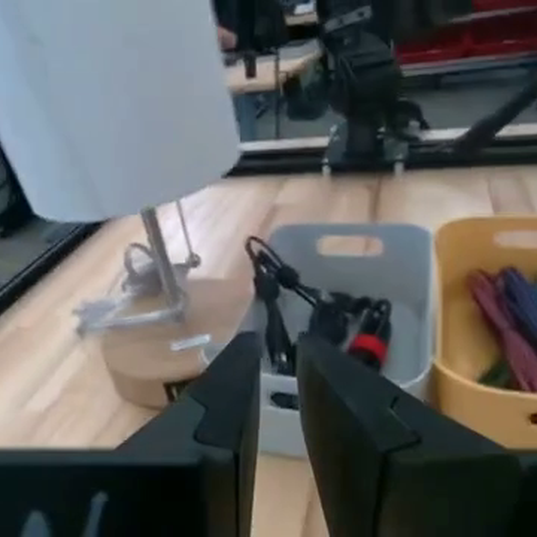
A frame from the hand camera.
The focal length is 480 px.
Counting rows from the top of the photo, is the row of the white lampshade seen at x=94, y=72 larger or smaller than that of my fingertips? The row number is smaller for the white lampshade seen at x=94, y=72.
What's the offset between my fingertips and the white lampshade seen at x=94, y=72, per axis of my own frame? 3.4 inches left, 2.7 inches up and 7.1 inches forward in the hand's frame.
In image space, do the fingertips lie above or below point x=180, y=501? The fingertips appear above point x=180, y=501 in the photo.
